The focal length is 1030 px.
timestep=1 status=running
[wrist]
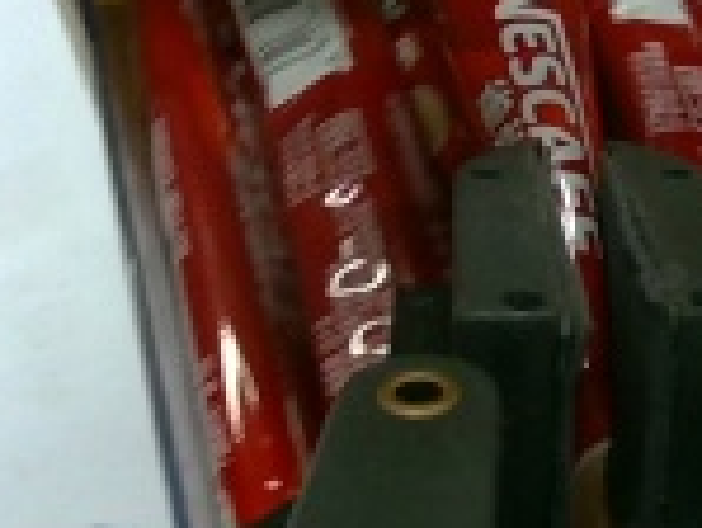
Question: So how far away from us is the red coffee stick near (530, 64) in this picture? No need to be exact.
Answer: Approx. 11 cm.

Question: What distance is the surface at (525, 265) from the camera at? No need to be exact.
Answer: Approx. 8 cm.

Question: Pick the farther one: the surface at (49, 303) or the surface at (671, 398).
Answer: The surface at (49, 303).

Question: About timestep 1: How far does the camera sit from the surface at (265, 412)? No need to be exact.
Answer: Approx. 11 cm.

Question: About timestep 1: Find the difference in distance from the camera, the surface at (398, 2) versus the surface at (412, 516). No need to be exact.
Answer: Approx. 7 cm.

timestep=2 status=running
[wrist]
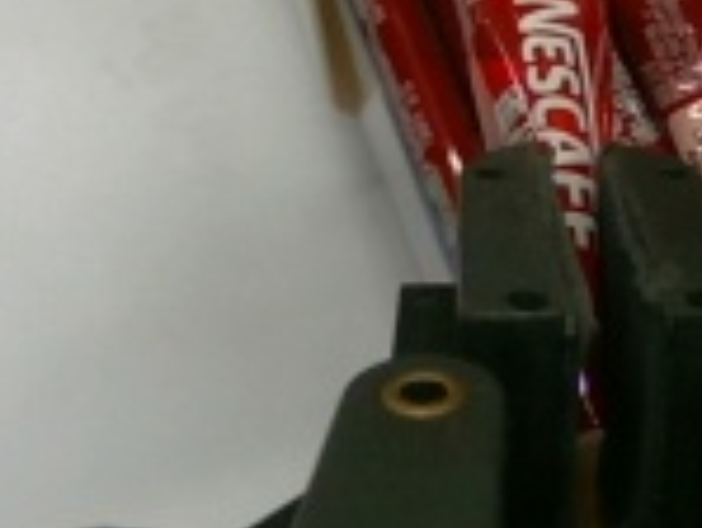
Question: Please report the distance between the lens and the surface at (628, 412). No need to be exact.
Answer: Approx. 8 cm.

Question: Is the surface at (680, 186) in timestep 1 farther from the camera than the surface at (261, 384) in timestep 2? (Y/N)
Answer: N.

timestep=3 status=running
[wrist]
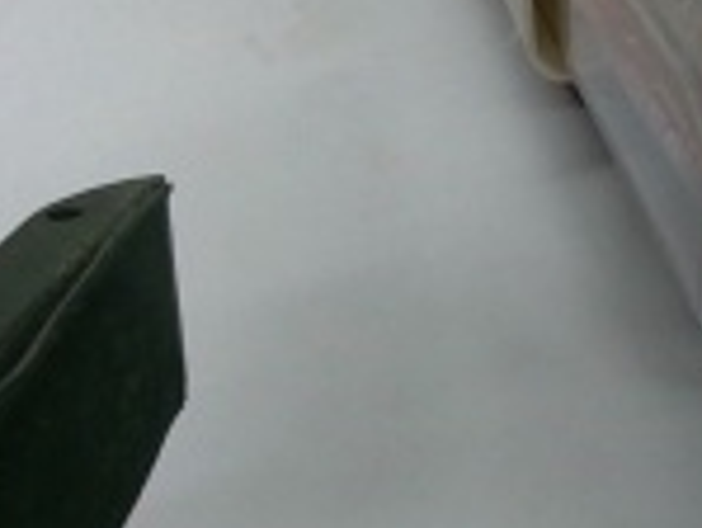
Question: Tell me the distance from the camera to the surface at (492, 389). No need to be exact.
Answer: Approx. 15 cm.

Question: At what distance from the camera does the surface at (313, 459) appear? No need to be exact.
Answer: Approx. 15 cm.

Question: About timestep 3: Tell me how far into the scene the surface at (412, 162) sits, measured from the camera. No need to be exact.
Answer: Approx. 19 cm.

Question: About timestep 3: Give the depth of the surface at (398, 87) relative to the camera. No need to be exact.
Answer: Approx. 20 cm.

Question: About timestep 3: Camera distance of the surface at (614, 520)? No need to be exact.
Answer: Approx. 14 cm.

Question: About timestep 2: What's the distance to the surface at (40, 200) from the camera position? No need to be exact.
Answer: Approx. 24 cm.

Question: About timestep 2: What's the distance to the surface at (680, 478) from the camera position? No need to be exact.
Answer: Approx. 8 cm.

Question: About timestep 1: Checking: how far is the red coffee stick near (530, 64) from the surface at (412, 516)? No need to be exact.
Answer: Approx. 6 cm.

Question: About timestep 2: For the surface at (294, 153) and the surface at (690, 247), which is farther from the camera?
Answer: The surface at (294, 153).

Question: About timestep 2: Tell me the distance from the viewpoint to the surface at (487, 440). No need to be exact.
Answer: Approx. 7 cm.

